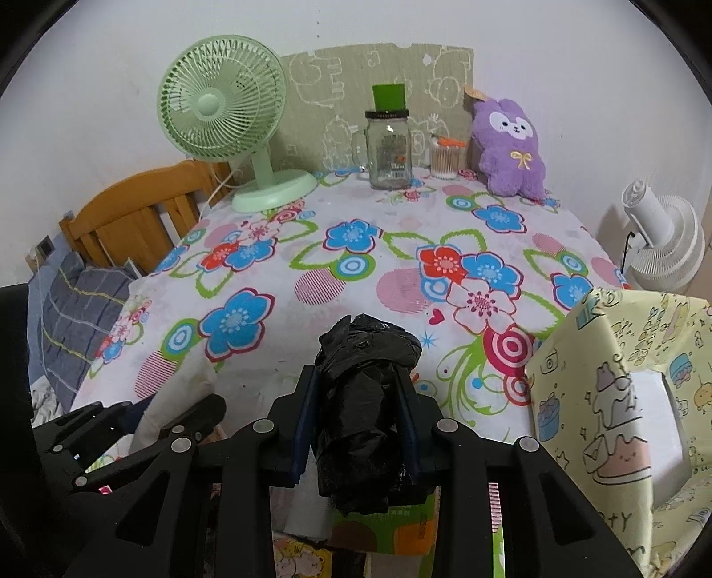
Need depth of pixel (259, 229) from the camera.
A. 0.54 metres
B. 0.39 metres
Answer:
B. 0.39 metres
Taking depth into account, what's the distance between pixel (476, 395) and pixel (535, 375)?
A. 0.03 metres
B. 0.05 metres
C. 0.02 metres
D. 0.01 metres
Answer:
B. 0.05 metres
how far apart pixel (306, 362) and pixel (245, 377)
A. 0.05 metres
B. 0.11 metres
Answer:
A. 0.05 metres
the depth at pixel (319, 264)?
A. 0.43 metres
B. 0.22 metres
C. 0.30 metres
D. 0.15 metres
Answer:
C. 0.30 metres
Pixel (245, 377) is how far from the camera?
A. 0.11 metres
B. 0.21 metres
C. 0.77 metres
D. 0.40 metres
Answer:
B. 0.21 metres
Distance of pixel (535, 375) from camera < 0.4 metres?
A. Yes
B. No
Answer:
A. Yes
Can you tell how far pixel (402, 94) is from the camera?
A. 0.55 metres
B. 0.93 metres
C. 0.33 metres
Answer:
C. 0.33 metres
